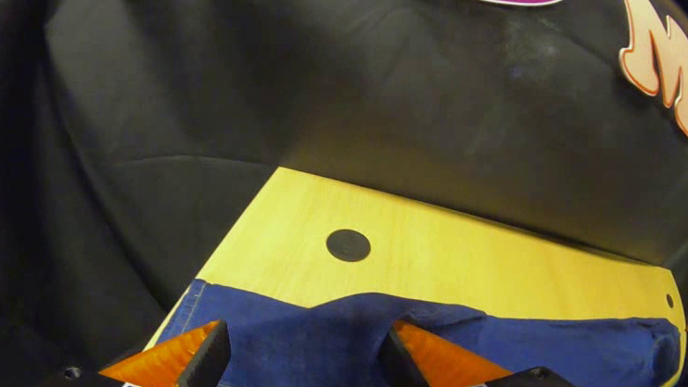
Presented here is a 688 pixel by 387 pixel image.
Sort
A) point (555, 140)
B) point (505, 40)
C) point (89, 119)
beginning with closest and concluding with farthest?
point (505, 40), point (555, 140), point (89, 119)

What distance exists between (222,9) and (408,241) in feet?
1.14

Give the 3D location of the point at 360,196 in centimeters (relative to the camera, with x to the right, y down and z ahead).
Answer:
(2.1, 0.4, 37.0)

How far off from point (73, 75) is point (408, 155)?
529 mm

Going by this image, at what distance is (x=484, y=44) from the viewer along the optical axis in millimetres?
223

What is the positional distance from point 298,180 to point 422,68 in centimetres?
21.5

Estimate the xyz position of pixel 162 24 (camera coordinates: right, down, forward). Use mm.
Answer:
(-204, -234, 247)

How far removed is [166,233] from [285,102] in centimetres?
33.4

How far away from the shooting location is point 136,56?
0.938 ft

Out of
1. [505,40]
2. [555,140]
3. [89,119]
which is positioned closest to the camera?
[505,40]

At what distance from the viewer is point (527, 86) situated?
242 millimetres

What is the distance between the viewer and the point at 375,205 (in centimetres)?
36.3

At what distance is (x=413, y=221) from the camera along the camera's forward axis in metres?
0.35

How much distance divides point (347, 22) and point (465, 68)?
0.12m

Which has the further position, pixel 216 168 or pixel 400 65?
pixel 216 168

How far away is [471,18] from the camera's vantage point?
0.21 metres

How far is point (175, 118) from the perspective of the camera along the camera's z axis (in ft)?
1.15

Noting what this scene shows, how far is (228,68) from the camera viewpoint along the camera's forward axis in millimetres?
287

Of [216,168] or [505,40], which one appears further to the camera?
[216,168]

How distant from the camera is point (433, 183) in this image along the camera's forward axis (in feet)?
1.17

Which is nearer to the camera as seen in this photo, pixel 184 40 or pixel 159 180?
pixel 184 40

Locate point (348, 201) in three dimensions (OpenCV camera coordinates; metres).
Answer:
(0.005, 0.011, 0.359)

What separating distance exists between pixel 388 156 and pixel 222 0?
0.885 feet
